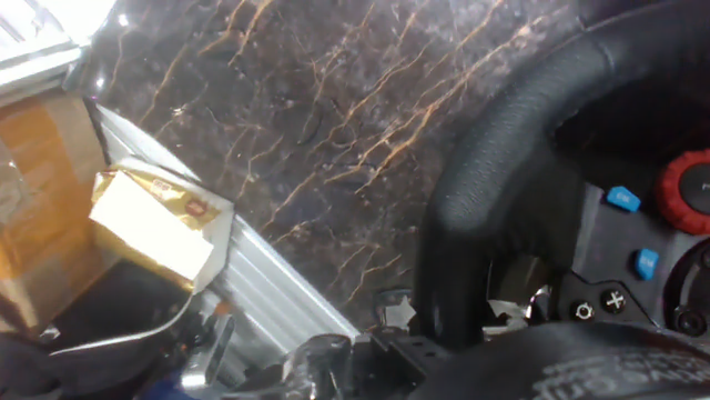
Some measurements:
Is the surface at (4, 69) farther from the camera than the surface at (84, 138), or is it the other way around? the surface at (84, 138)
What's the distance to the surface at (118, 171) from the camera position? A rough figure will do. 0.46 metres
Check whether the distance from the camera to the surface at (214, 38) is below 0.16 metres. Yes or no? no
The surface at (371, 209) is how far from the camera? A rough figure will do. 0.43 metres
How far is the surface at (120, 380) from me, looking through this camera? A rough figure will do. 0.50 metres
